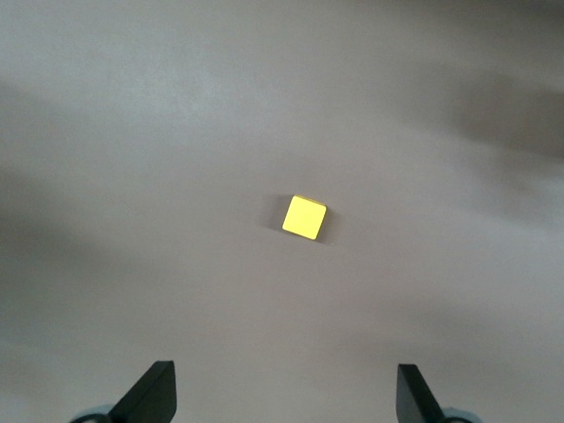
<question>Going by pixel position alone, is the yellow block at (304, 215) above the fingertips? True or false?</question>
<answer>True.</answer>
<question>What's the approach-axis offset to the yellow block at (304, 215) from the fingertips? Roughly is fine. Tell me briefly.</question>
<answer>The approach-axis offset between the TCP and the yellow block at (304, 215) is 14 inches.</answer>
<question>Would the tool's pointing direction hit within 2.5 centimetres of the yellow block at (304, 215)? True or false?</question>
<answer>False</answer>
